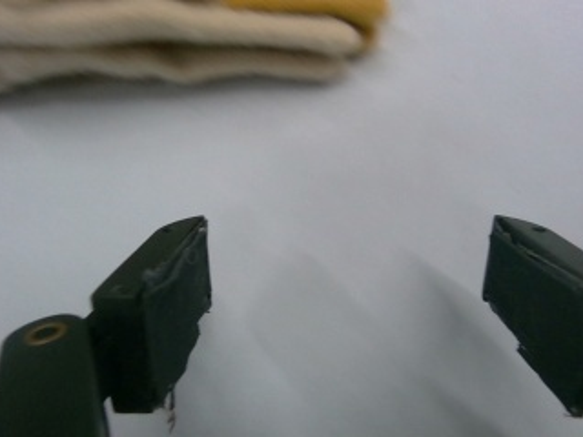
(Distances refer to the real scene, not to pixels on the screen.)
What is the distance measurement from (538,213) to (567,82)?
0.215ft

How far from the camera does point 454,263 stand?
12.4 cm

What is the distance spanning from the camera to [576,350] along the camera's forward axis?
0.064 meters

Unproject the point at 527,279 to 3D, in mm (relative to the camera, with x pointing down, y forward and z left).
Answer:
(12, 76, -47)

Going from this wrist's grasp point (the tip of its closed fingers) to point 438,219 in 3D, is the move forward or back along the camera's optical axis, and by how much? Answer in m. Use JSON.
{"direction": "forward", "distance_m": 0.020}

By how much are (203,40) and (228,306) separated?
0.095 m

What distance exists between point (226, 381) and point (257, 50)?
0.119 meters

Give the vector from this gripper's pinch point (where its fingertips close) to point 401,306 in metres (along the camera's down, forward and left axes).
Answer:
(0.021, 0.007, -0.018)

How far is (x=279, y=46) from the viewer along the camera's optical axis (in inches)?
5.93

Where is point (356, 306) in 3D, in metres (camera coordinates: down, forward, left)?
(0.027, 0.120, -0.020)

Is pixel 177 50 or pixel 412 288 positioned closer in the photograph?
pixel 412 288

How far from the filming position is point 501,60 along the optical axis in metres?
0.162

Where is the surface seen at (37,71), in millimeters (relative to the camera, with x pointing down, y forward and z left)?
(-56, 155, 96)

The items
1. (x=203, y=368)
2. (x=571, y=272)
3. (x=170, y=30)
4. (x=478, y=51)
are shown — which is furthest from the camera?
(x=478, y=51)

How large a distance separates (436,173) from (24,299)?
0.471 feet

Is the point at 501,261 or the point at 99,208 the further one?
the point at 99,208

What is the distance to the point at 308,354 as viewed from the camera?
11.5 cm

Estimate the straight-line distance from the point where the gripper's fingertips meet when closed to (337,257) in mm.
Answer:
18

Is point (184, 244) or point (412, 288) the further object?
point (412, 288)

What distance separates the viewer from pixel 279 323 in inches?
4.76

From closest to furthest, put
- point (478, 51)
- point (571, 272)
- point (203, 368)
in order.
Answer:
point (571, 272) → point (203, 368) → point (478, 51)

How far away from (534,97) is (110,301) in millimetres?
164

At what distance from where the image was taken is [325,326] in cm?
11.9

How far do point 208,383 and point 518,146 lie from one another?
0.436 feet

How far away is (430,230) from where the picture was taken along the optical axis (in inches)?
5.11

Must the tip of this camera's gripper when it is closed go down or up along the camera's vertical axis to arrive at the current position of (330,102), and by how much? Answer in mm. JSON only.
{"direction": "up", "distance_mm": 53}

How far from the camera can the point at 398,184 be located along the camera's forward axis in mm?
139
